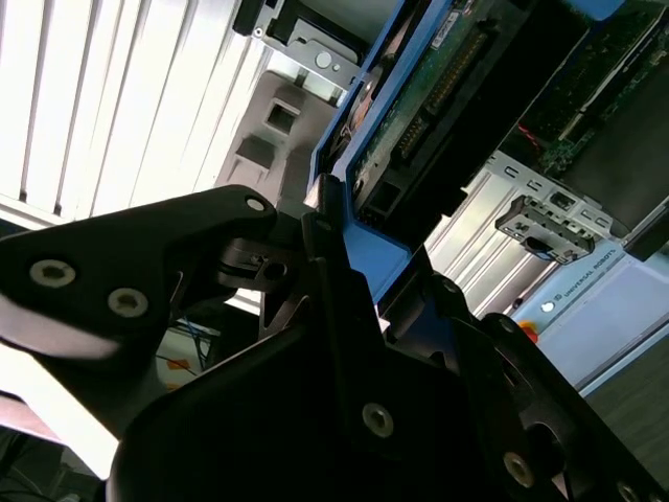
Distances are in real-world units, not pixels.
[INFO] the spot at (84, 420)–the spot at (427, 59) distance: 0.130 metres.
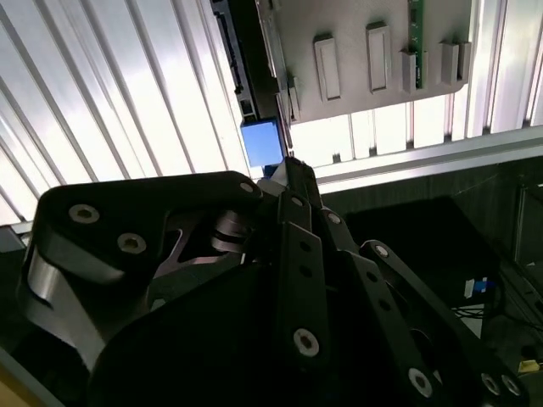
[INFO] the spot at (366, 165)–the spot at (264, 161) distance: 0.207 metres.
